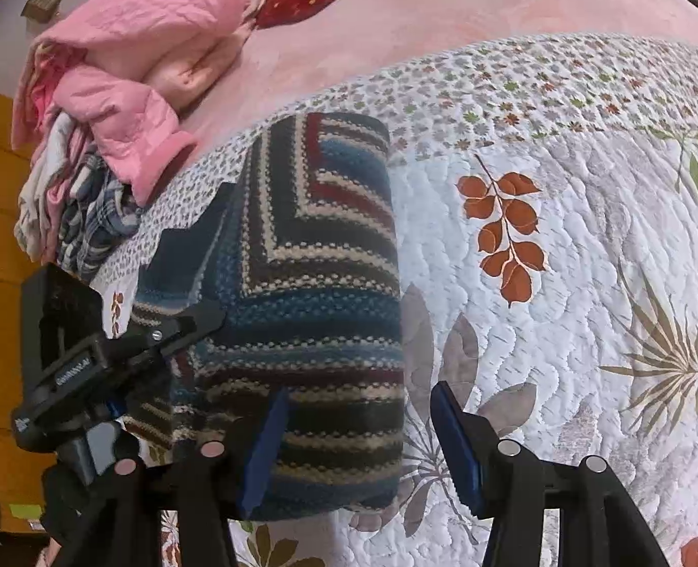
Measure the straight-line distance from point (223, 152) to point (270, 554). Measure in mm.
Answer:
481 mm
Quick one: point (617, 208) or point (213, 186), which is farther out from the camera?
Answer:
Point (213, 186)
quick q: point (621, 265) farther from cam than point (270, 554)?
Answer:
No
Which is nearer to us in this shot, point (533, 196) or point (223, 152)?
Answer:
Point (533, 196)
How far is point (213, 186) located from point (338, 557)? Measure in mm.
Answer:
426 mm
